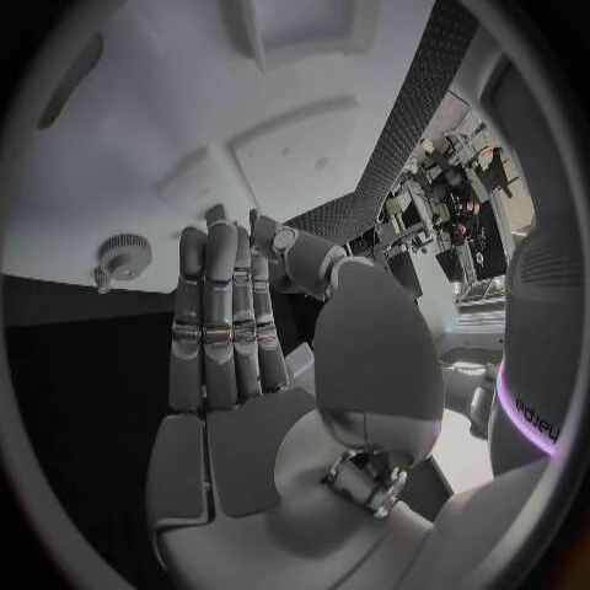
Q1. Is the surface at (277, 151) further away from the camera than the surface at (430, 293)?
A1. Nope.

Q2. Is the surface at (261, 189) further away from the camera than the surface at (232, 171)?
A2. Yep.

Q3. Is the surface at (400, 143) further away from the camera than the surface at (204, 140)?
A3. Yep.

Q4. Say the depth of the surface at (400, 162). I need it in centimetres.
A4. 22.0

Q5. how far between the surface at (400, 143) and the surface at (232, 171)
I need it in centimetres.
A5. 23.1

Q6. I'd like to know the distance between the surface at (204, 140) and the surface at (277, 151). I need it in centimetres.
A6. 6.5

